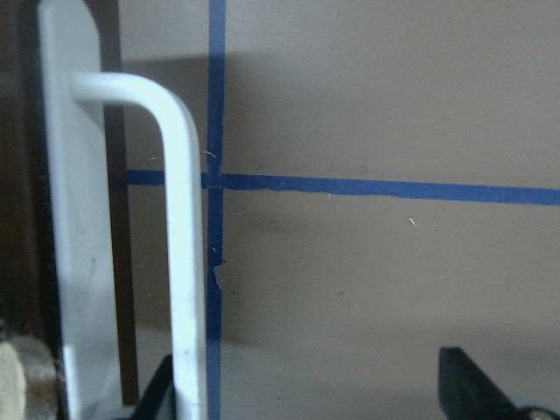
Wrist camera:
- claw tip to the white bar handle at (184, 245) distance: 7.1 cm
